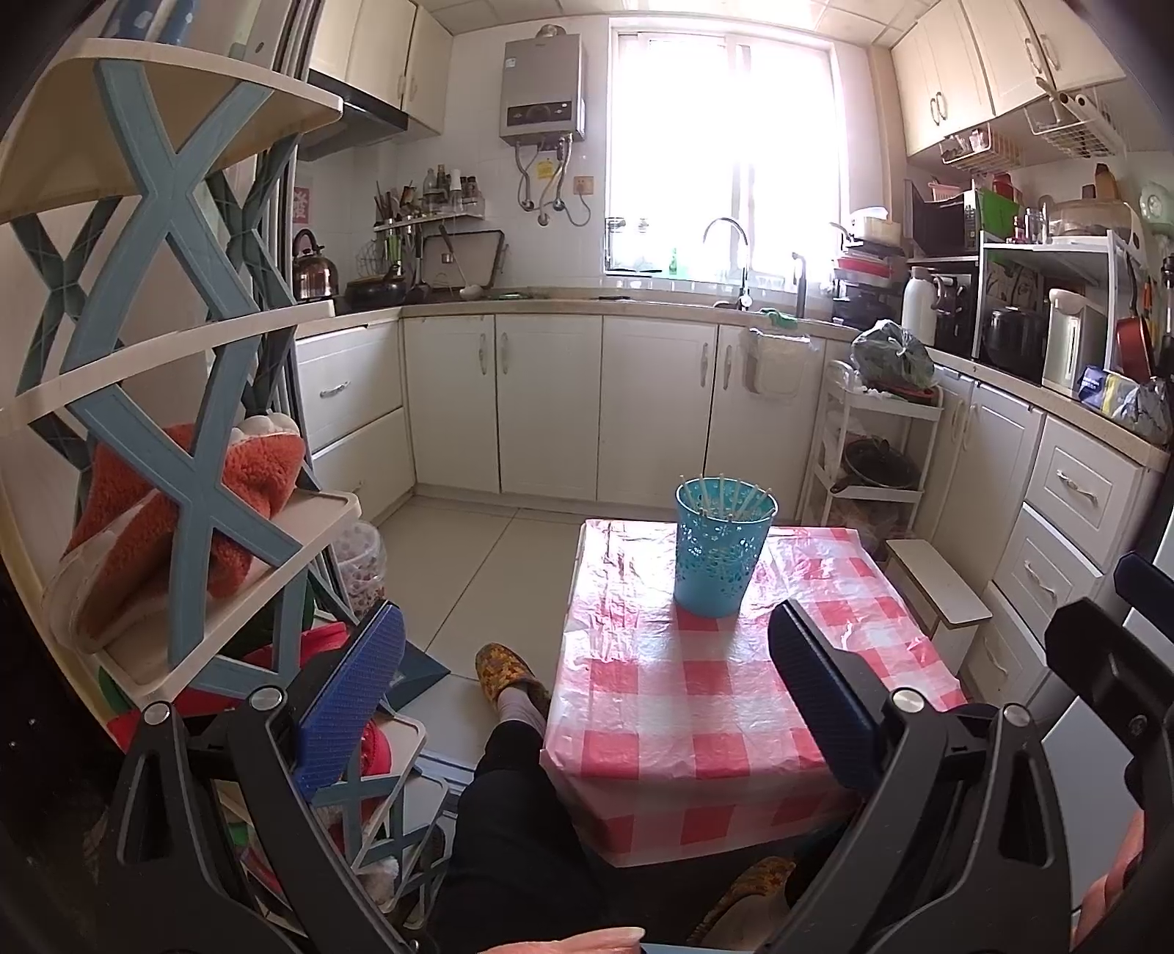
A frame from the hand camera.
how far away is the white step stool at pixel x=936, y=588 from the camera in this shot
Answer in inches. It's 33.7 in away.
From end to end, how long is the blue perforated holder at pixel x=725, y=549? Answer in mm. It measures roughly 201 mm.
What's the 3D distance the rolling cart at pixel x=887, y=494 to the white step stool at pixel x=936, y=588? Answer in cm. Just about 42.0 cm.
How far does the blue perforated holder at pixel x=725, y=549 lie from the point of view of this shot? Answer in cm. Close to 53.8 cm.
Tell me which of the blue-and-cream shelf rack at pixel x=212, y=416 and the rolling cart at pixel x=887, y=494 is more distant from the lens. It's the rolling cart.
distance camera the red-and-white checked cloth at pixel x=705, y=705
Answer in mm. Maybe 447 mm.
